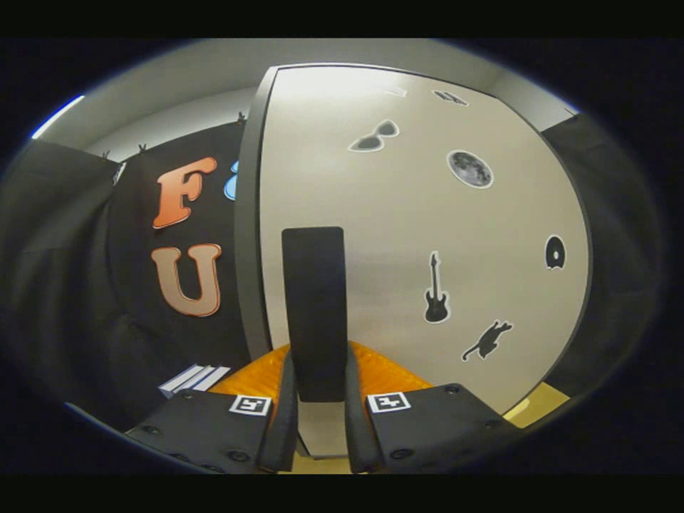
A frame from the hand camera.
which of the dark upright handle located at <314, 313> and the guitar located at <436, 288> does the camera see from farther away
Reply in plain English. Out of the dark upright handle located at <314, 313> and the guitar located at <436, 288>, the one further from the camera is the guitar.
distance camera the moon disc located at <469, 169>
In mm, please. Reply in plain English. The distance between the lens and the moon disc located at <469, 169> is 165 mm.
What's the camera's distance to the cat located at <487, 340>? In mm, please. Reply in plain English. Relative to the camera, the cat located at <487, 340> sits at a depth of 162 mm.
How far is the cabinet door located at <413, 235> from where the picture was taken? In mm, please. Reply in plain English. Relative to the camera, the cabinet door located at <413, 235> sits at a depth of 160 mm.
